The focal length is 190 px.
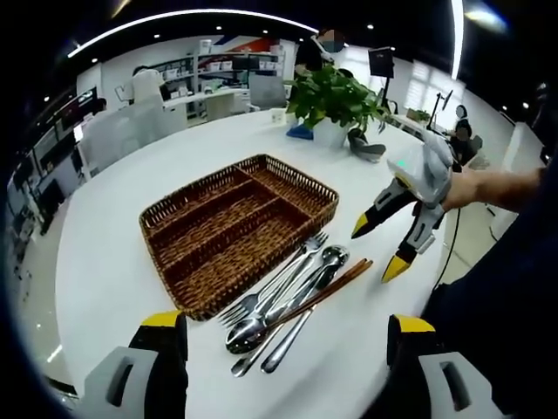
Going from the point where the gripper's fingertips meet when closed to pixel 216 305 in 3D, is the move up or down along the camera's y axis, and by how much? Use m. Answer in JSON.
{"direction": "down", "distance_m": 0.054}

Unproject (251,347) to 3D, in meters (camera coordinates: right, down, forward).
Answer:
(-0.047, 0.151, 0.190)

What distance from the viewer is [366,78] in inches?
121.04

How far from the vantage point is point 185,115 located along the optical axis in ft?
5.462

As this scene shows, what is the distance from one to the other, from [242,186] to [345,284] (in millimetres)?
274

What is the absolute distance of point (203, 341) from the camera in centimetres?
19.8

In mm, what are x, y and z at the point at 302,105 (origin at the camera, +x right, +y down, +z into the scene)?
(47, -415, 531)

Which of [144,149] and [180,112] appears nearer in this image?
[144,149]

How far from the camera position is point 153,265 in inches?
10.43

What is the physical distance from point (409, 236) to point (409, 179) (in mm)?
86

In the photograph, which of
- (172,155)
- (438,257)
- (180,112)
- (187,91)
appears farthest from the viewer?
(187,91)

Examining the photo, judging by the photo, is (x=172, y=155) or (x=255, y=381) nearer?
(x=255, y=381)

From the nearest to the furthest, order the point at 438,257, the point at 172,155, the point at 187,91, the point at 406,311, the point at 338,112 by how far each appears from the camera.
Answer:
1. the point at 406,311
2. the point at 438,257
3. the point at 338,112
4. the point at 172,155
5. the point at 187,91

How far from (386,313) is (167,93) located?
432.3cm

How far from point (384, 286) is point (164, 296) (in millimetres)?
378

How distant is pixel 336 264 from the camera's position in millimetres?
306

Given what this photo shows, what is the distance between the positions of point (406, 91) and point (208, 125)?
4.773m

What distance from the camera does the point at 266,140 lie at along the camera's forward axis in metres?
0.652

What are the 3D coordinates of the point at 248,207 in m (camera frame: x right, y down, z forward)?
(-0.086, -0.040, 0.376)

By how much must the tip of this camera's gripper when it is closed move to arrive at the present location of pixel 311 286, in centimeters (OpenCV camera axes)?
(3.8, 4.5, 15.3)

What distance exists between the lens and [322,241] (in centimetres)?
33.8

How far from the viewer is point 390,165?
18.6cm

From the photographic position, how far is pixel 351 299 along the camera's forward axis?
0.875 ft

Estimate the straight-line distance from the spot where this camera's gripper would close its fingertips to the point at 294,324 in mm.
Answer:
142

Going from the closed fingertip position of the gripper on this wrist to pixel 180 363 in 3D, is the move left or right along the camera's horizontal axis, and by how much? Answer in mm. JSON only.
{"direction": "left", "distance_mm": 45}

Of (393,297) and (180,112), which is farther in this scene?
(180,112)

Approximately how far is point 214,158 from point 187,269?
406mm
